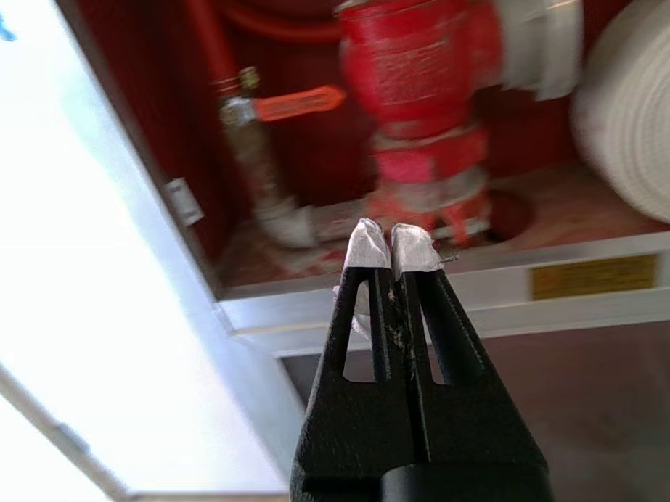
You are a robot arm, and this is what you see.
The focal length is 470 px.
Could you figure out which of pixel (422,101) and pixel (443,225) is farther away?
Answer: pixel (443,225)
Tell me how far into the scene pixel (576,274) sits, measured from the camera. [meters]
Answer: 0.353 meters
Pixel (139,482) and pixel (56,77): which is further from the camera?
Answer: pixel (139,482)
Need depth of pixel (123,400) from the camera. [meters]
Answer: 0.950 meters
